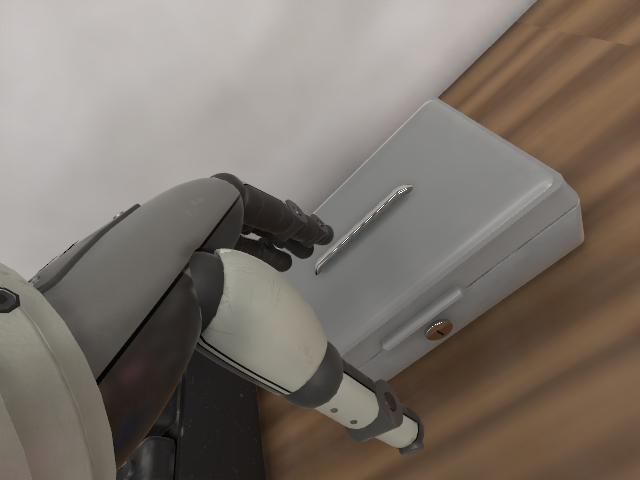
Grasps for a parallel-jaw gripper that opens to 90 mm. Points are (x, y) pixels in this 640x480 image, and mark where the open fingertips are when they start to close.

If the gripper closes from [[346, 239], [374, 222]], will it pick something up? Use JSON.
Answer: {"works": false, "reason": "too_narrow"}

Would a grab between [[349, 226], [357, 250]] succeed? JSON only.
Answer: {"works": true}

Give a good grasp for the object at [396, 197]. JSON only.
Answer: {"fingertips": [[354, 221], [366, 242]]}

